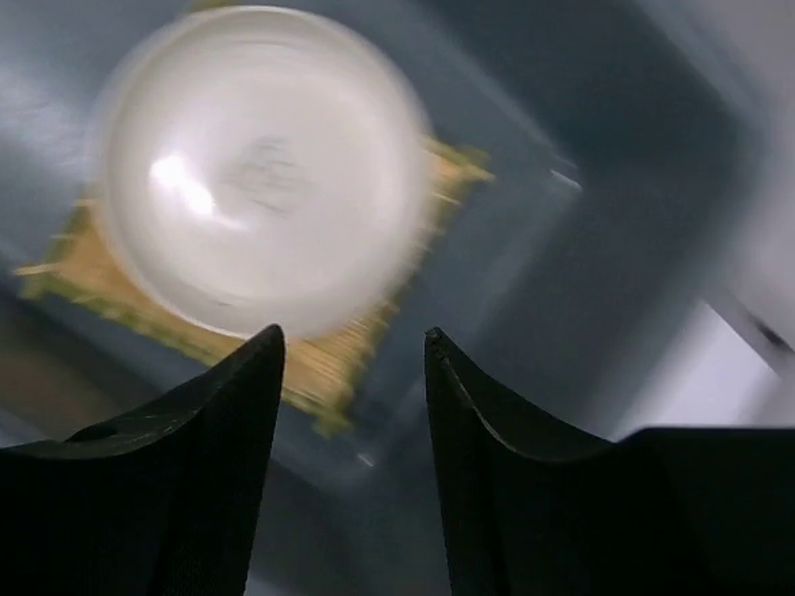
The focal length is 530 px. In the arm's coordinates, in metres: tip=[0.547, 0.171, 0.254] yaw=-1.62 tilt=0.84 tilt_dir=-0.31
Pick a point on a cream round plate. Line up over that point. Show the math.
Cream round plate: pixel (258, 149)
Going straight down, the gripper lands at: (280, 277)
Gap right in the picture ≈ -0.013 m
Gap up in the picture ≈ 0.081 m
Picture right, in the arm's axes = (cos(yaw), sin(yaw)) = (cos(-1.62), sin(-1.62)) = (-0.049, -0.999)
Picture up, in the arm's axes = (-sin(yaw), cos(yaw)) = (0.999, -0.049)
Move = gap right · picture right + gap up · picture up = -0.013 · (-0.049, -0.999) + 0.081 · (0.999, -0.049) = (0.082, 0.009) m
New position = tip + move = (0.547, 0.171) + (0.082, 0.009) = (0.629, 0.180) m
Length of the move = √(0.082² + 0.009²) = 0.082 m
Lined up before moving (within 0.02 m)? 0.082 ≥ 0.02, so no
